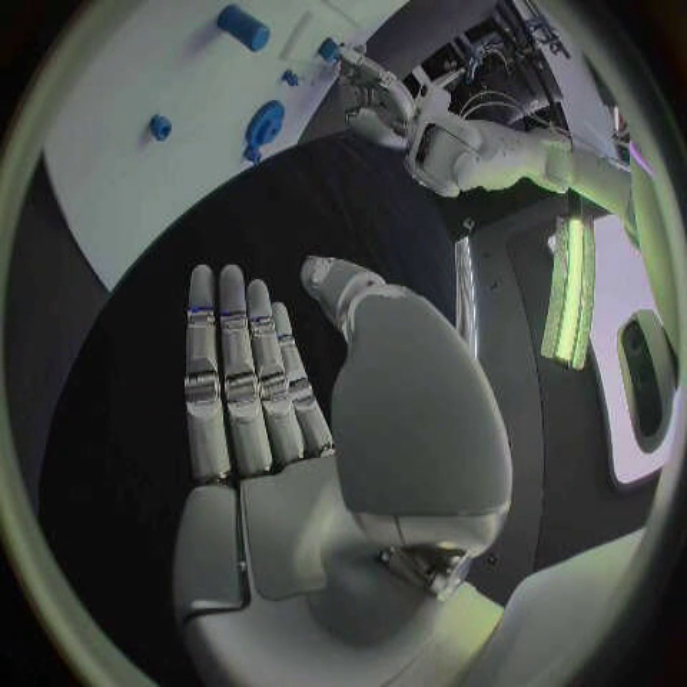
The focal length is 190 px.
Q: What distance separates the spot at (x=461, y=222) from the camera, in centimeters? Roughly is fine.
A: about 209 cm
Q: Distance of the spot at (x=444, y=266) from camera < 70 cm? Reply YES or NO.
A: NO
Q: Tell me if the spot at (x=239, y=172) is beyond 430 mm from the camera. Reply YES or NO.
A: NO
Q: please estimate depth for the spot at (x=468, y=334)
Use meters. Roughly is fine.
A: about 1.83 m
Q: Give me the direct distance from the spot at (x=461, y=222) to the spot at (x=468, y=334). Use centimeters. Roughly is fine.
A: about 127 cm
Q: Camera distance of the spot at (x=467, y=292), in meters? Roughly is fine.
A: about 2.01 m
